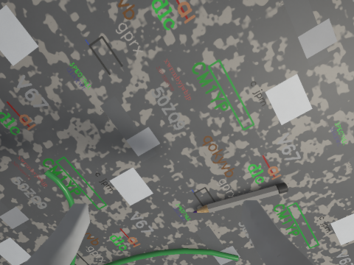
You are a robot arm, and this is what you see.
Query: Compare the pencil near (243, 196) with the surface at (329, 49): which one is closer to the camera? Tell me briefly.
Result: The surface at (329, 49) is closer.
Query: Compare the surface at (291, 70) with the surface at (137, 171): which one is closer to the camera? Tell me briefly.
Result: The surface at (291, 70) is closer.
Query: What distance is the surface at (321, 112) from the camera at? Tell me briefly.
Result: That's 22.9 centimeters.
